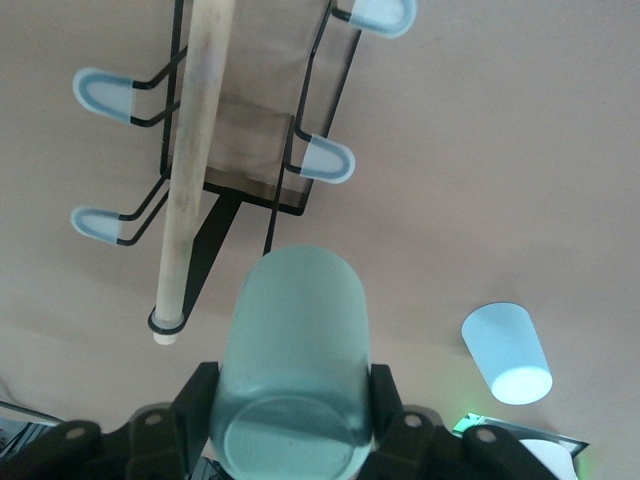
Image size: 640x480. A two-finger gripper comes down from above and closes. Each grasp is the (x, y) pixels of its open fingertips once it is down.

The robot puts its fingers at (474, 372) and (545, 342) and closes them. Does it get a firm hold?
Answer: Yes

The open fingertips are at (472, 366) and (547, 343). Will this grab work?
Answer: Yes

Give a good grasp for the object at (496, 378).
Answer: [[469, 370], [552, 344]]

